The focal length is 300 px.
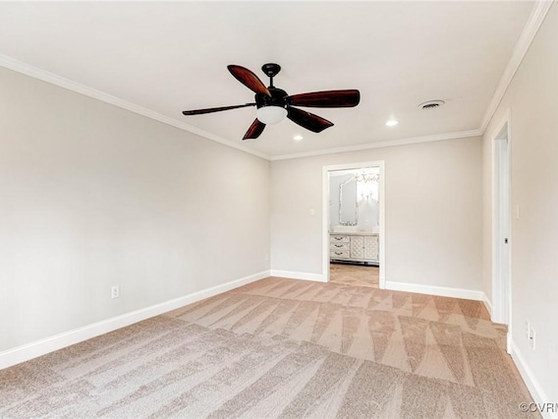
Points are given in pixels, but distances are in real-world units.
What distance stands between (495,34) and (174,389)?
321 cm

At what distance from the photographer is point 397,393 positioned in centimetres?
202

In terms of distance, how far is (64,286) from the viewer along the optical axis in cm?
263

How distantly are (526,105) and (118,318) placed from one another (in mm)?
4009

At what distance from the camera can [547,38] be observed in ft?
5.90

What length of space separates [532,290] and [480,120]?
2.60 metres

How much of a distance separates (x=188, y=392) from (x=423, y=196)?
4133mm

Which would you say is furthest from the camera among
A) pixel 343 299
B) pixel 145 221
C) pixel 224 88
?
pixel 343 299

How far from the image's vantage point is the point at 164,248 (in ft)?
11.9

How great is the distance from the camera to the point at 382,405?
1892 millimetres

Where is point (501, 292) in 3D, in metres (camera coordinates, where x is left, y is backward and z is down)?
(-2.46, -3.45, 0.92)

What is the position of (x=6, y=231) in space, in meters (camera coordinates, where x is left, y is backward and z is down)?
(2.14, -2.27, 0.17)

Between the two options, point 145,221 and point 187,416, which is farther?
point 145,221

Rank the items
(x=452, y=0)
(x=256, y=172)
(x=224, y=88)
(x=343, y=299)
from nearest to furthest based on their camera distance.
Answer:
1. (x=452, y=0)
2. (x=224, y=88)
3. (x=343, y=299)
4. (x=256, y=172)

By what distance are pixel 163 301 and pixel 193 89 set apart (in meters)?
2.45

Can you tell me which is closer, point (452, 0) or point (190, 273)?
point (452, 0)

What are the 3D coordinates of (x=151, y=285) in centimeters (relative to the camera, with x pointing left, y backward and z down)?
(150, -347, 89)

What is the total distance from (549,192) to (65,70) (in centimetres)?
356

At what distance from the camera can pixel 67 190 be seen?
2.65 m

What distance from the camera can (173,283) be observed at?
3745mm

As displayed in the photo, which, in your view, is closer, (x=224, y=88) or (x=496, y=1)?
(x=496, y=1)

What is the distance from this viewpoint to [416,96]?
311cm

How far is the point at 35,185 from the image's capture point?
8.02 feet
